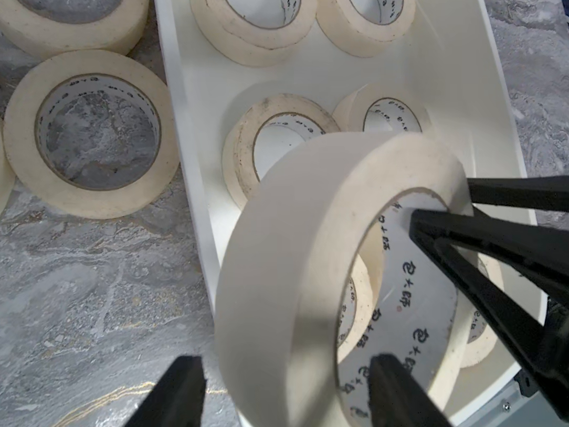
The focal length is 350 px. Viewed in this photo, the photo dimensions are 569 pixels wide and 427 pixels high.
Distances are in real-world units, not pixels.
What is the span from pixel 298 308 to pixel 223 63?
27.5cm

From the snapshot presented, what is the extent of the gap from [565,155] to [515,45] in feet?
0.579

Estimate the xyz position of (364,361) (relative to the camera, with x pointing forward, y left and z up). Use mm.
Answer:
(166, -36, -62)

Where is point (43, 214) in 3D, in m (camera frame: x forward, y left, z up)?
(0.260, 0.176, 0.001)

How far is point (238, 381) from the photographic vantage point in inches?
4.47

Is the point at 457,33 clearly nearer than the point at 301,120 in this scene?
No

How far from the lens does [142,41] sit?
292 millimetres

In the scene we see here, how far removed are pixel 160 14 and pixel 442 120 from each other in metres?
0.329

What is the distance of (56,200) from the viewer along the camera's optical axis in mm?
233

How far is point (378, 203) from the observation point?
0.117 m

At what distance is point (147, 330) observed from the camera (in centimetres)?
28.5

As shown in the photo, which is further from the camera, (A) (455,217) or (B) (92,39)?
(B) (92,39)

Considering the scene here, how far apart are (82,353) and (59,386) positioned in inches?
0.91

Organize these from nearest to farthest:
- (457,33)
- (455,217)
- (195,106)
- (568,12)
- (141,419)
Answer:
(141,419), (455,217), (195,106), (457,33), (568,12)

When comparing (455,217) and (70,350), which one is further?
(70,350)

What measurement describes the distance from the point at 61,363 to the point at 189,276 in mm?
102

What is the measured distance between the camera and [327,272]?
0.346ft

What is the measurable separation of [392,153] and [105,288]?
0.796 ft

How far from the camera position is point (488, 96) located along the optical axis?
0.357 metres

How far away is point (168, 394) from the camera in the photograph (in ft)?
0.255

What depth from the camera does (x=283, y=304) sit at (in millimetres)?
104

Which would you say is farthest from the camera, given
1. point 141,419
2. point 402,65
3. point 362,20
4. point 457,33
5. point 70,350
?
point 402,65

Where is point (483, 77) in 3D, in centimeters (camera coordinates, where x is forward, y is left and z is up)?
(35.7, -20.9, 13.4)
